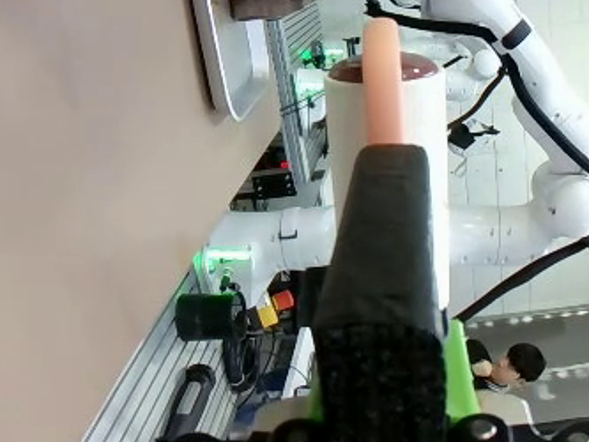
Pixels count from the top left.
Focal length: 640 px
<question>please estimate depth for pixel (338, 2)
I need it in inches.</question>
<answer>About 128.4 inches.</answer>
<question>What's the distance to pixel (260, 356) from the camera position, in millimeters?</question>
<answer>About 1365 millimeters.</answer>
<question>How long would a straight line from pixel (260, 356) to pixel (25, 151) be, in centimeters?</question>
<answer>About 99.3 centimeters.</answer>
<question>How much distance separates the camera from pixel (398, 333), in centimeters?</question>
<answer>About 9.3 centimeters.</answer>
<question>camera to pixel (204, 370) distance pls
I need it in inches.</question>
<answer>About 41.6 inches.</answer>
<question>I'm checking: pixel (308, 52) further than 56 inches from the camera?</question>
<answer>Yes.</answer>
